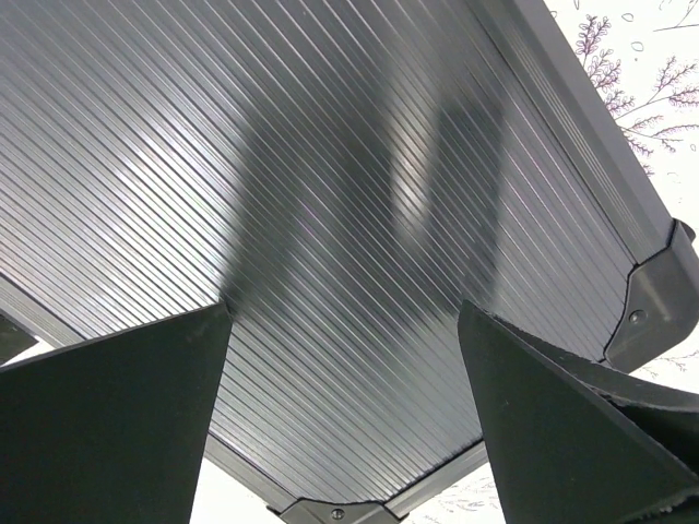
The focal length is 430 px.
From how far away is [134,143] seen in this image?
13.0 cm

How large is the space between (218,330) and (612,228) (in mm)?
137

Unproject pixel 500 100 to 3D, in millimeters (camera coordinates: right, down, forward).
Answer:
(46, -49, 129)

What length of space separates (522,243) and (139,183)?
0.128 m

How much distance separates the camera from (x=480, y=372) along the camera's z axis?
12.7cm

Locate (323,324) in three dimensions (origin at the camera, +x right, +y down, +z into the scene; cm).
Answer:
(-0.9, 2.2, 15.5)

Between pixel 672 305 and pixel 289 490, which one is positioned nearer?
pixel 672 305

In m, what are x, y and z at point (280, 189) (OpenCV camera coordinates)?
(-0.021, -0.024, 0.136)

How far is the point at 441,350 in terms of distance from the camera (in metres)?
0.161

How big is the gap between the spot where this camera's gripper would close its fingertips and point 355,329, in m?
0.010

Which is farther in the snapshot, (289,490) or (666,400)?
(289,490)

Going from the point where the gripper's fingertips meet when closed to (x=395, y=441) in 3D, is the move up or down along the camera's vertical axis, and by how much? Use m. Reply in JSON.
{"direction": "down", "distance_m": 0.056}

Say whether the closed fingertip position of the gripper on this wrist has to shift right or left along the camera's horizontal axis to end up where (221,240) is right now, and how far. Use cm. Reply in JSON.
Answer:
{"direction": "left", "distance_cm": 4.0}

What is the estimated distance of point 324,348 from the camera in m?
0.159

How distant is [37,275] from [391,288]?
0.400 feet

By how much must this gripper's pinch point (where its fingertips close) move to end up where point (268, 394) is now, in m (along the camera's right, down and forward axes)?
(-0.029, 0.033, 0.017)

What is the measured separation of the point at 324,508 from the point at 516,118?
0.572 ft

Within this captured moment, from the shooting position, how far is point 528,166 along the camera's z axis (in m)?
0.136

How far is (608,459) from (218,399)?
13.7cm

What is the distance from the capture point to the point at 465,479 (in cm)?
32.1

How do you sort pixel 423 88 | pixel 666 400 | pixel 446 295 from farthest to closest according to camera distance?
pixel 446 295, pixel 423 88, pixel 666 400

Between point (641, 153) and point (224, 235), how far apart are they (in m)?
0.229

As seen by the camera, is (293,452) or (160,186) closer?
(160,186)

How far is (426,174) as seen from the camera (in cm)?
13.6

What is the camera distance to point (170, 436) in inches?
3.97

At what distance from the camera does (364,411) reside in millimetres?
170

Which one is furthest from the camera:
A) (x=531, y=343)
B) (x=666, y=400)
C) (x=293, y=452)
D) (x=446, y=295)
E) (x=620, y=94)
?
(x=620, y=94)
